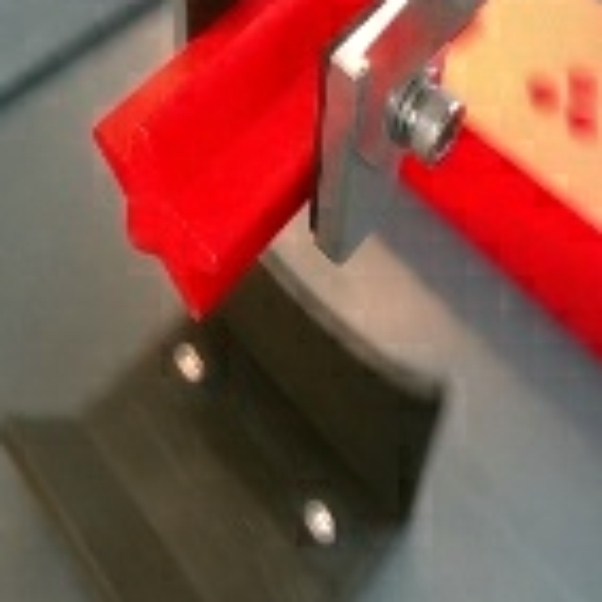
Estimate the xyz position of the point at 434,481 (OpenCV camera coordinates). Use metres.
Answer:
(0.054, 0.055, 0.276)

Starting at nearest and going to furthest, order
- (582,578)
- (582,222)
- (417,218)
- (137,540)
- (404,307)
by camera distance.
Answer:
(137,540), (582,578), (582,222), (404,307), (417,218)

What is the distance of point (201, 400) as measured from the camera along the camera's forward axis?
0.279 m

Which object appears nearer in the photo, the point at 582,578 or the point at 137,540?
the point at 137,540

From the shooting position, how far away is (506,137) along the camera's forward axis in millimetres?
300

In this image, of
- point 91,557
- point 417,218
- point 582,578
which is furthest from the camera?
point 417,218

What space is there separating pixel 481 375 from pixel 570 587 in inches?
2.91

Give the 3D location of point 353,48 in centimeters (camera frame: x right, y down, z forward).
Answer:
(0.9, -3.4, 11.8)

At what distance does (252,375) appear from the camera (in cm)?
28.7

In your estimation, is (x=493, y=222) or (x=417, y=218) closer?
(x=493, y=222)

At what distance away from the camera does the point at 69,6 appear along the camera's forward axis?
0.390m

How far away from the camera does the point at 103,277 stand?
0.317 m

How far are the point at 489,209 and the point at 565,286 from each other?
42mm

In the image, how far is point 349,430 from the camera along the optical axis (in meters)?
0.257

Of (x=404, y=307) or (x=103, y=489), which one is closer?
(x=103, y=489)

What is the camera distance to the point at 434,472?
0.278 meters

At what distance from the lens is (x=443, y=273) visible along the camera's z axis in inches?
12.90

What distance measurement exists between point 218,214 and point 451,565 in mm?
169

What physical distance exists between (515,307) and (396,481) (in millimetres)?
108

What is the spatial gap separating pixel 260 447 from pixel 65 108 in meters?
0.205

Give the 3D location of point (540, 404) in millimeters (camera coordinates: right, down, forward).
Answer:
(103, 34, 295)

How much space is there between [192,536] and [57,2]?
266mm

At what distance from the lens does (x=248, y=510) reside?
10.15 inches
